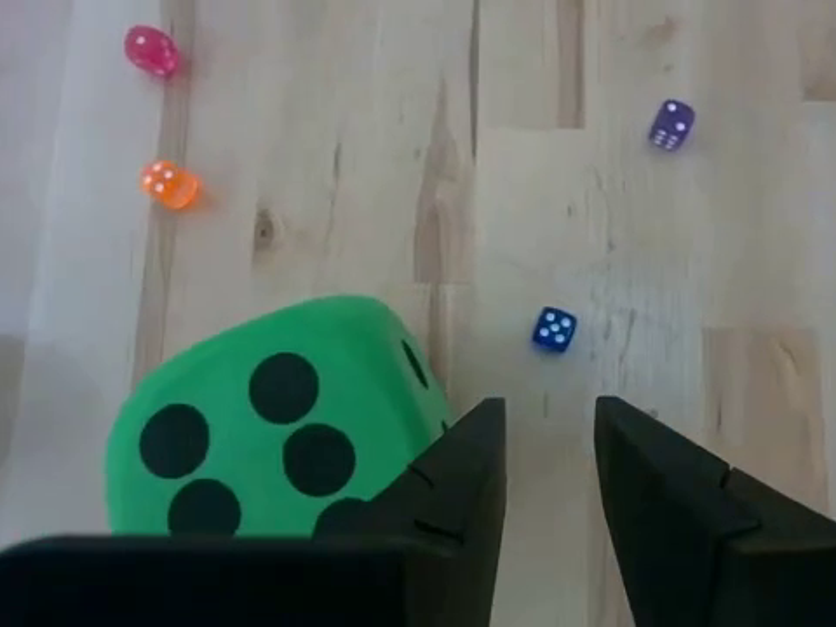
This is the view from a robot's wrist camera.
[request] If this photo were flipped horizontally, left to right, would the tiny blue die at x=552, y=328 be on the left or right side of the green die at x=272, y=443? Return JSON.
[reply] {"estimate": "left"}
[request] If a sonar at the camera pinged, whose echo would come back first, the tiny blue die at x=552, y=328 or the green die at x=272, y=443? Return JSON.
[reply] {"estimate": "the green die"}
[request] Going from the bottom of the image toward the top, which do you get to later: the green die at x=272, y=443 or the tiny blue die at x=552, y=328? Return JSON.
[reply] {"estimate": "the tiny blue die"}
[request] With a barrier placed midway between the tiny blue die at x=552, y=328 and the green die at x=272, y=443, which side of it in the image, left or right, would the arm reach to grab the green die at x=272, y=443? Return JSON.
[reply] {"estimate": "left"}
